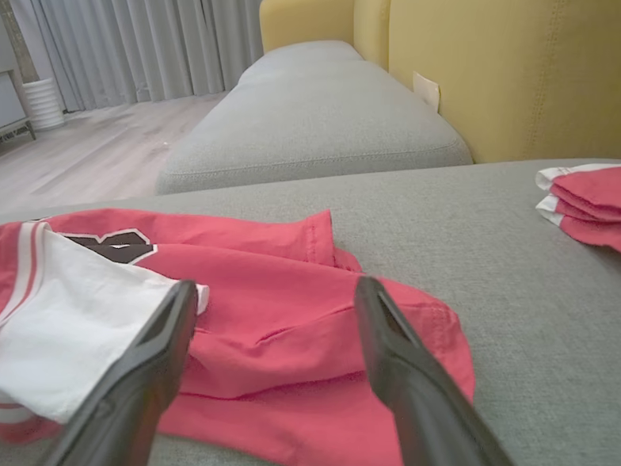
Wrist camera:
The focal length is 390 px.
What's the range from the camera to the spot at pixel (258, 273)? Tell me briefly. Roughly 22.7 centimeters from the viewpoint.
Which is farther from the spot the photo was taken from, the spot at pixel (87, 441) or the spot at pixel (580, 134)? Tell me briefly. Looks like the spot at pixel (580, 134).
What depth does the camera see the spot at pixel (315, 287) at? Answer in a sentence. The depth is 22.4 centimeters.
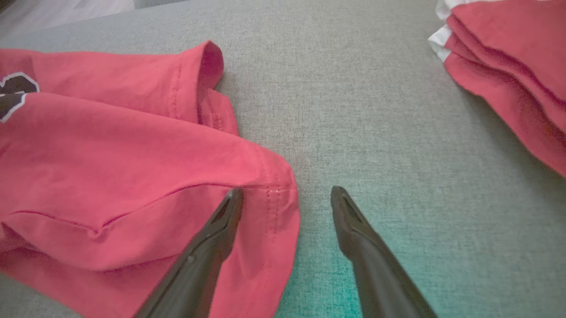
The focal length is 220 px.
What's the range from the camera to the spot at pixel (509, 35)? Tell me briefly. Roughly 12.2 centimeters from the viewpoint.
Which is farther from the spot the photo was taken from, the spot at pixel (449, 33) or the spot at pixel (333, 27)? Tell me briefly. Looks like the spot at pixel (333, 27).
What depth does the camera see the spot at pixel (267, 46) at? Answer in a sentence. The depth is 18.7 centimeters.
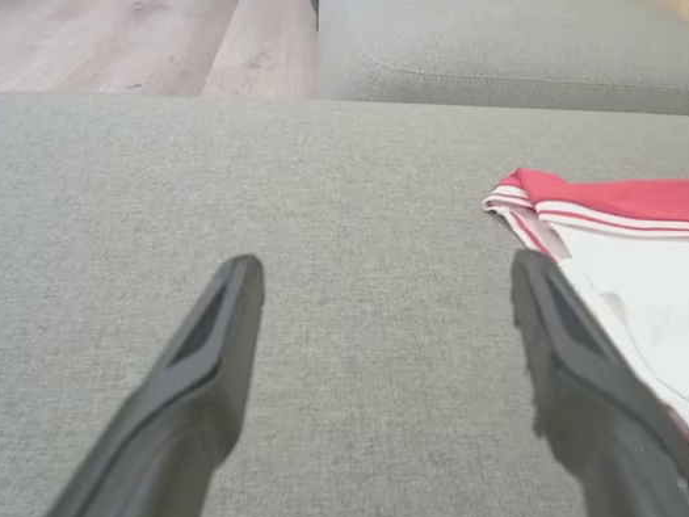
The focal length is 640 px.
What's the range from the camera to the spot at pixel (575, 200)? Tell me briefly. Roughly 32.7 centimeters from the viewpoint.
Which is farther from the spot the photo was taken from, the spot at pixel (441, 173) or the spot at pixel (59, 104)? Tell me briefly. Looks like the spot at pixel (59, 104).
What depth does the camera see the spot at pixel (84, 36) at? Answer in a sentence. The depth is 172.6 centimeters.
